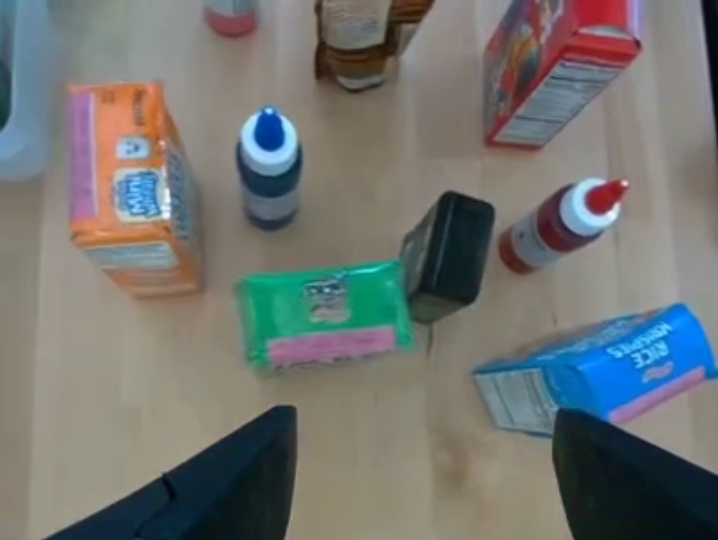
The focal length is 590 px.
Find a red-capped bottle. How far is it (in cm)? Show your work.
Pixel: (578, 214)
Opposite edges: (552, 195), (578, 248)
Size in the image = sqrt((578 - 552)^2 + (248 - 195)^2) = 59 px
Real size ≈ 3.3 cm
Depth = focal length * real size / size in the image = 590 * 3.3 / 59 = 33.0 cm
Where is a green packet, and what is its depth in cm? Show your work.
Pixel: (322, 315)
Opposite edges: (242, 325), (407, 304)
Size in the image = sqrt((407 - 242)^2 + (325 - 304)^2) = 166 px
Real size ≈ 7.1 cm
Depth = focal length * real size / size in the image = 590 * 7.1 / 166 = 25.2 cm
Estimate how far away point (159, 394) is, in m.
0.348
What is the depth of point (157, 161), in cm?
24.2
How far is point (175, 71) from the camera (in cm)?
37.6
